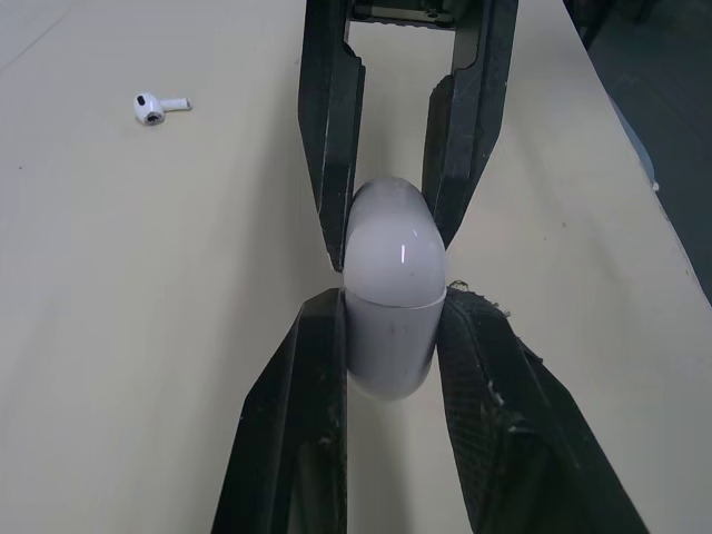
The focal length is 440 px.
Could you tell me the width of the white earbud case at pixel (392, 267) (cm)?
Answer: Around 1.9 cm across.
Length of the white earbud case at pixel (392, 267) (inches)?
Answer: Around 1.8 in long.
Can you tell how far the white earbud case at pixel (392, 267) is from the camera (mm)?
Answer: Roughly 77 mm.
